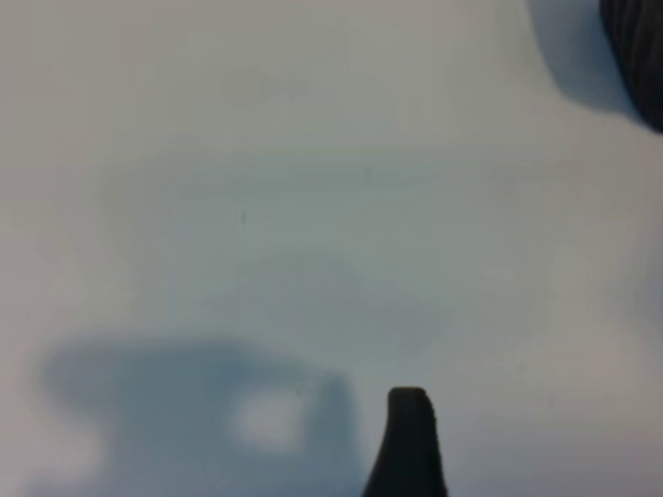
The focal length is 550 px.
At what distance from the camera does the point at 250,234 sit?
279mm

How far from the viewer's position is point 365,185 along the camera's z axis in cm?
29.1

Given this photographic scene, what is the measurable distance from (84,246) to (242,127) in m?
0.102

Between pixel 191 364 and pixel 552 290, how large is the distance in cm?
17.3

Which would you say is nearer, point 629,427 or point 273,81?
point 629,427

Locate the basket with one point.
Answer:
(644,47)

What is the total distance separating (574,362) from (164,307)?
7.52 inches

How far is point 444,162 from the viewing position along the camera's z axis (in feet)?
0.974

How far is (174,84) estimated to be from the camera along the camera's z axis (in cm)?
31.6

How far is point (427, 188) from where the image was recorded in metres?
0.290

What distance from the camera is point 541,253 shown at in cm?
27.6

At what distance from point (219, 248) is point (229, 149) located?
0.058m

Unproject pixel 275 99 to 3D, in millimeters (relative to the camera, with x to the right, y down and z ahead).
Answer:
(-31, -84, 312)

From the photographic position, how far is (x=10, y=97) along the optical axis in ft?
1.017

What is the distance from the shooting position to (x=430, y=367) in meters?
0.252

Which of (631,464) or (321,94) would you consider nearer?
(631,464)

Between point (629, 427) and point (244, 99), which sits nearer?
point (629, 427)

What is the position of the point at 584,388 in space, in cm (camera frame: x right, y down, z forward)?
(11.3, 6.3, 25.1)
